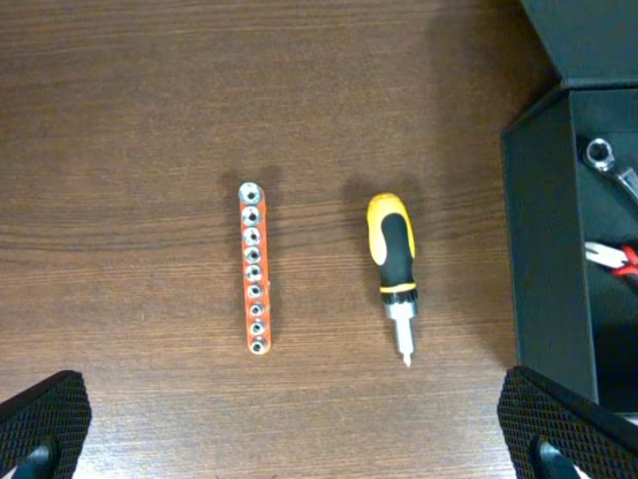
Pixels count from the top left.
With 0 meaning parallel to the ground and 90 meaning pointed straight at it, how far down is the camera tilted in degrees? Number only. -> 85
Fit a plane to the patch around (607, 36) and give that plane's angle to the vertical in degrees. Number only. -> 64
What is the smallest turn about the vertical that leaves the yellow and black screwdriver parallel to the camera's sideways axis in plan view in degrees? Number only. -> 77
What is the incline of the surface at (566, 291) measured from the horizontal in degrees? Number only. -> 88
